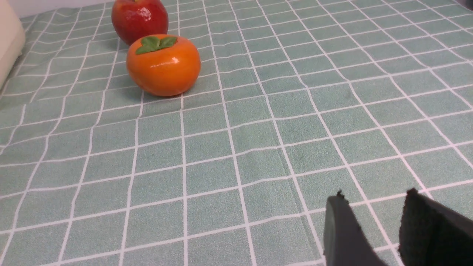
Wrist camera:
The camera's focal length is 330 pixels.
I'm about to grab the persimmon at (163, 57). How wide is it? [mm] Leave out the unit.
82

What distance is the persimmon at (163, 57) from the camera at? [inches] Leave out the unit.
14.4

